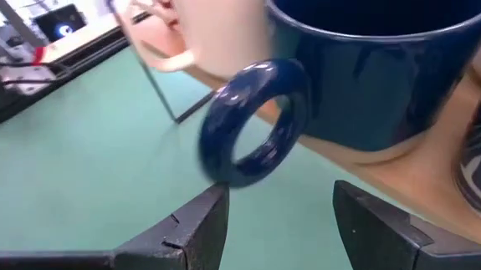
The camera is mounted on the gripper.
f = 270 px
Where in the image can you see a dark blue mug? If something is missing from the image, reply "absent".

column 381, row 75

